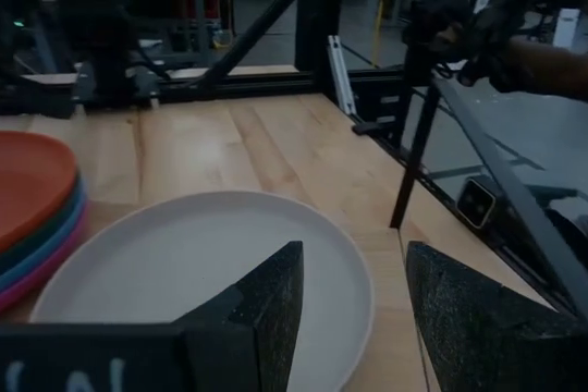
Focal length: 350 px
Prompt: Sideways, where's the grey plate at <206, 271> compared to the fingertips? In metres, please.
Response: left by 0.102

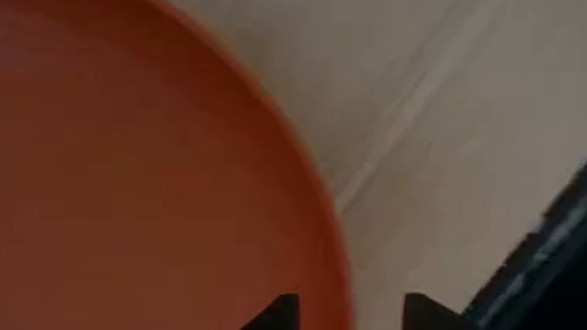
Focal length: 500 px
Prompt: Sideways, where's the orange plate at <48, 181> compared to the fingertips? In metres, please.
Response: left by 0.082

